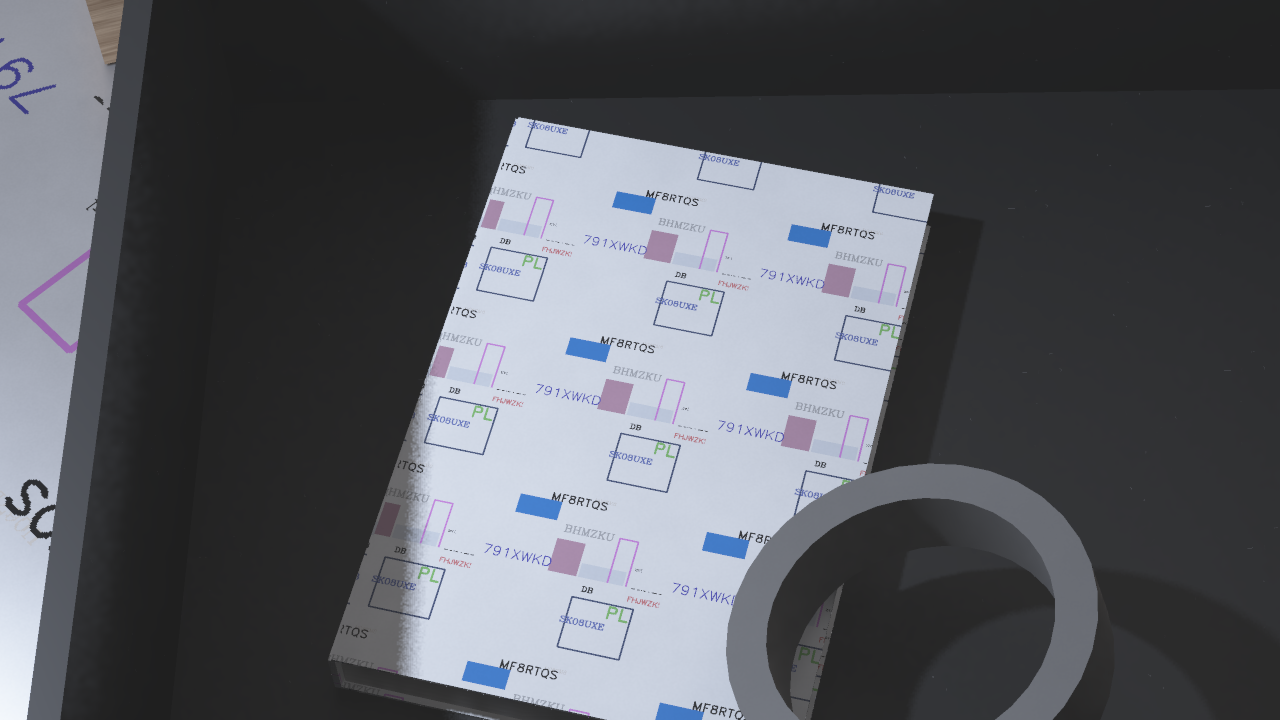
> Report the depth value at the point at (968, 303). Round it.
0.85m.
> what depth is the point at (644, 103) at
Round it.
0.89m.
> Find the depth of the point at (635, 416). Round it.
0.81m.
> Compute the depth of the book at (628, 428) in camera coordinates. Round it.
0.81m.
